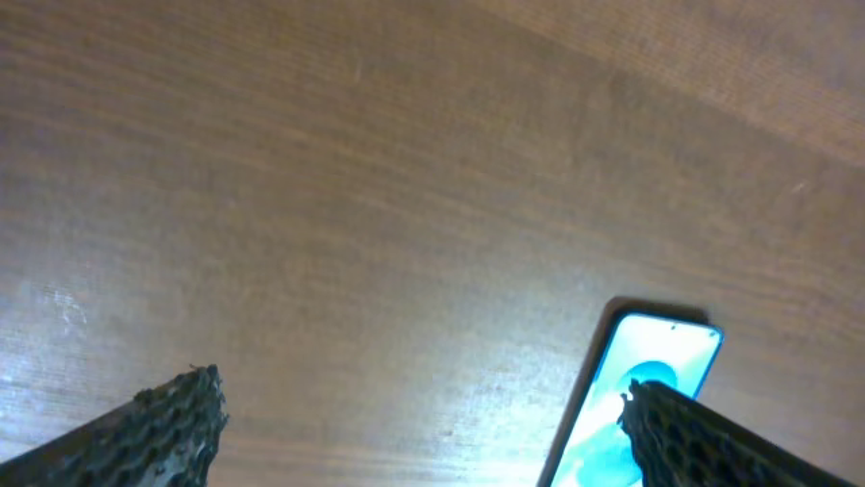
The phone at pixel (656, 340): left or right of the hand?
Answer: Right for the phone at pixel (656, 340).
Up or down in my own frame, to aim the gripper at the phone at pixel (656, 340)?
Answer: It's down in the gripper's frame.
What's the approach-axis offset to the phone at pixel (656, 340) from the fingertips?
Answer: 5.5 inches.
